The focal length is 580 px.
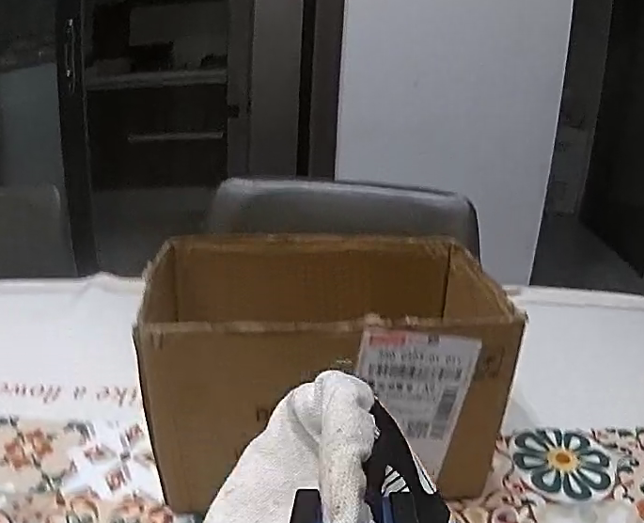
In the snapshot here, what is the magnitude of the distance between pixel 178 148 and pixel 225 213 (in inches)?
107.95

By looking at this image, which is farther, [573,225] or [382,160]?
[573,225]

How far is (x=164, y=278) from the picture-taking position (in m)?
0.404

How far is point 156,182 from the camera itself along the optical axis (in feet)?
11.182

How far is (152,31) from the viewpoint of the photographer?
3352 millimetres

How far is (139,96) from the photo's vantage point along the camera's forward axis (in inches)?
127.86

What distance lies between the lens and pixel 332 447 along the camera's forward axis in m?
0.117

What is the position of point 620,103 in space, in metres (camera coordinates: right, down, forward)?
(1.737, -1.012, 3.046)

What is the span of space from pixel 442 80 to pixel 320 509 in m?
1.438

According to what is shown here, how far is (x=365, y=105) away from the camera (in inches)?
56.77

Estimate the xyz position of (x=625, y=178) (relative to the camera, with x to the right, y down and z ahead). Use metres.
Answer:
(1.718, -0.537, 2.982)

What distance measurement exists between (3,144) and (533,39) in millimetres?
1537

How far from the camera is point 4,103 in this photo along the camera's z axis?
152.7 centimetres

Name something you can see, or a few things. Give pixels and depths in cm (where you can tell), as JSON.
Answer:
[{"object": "oven mitt", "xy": [285, 476], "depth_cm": 12.4}, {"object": "open cardboard box", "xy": [322, 363]}]

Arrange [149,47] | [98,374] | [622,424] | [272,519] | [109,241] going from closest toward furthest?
1. [272,519]
2. [622,424]
3. [98,374]
4. [109,241]
5. [149,47]

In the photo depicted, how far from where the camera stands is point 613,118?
3131 mm

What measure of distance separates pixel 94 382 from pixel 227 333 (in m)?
0.274

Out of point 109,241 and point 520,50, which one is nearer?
point 520,50
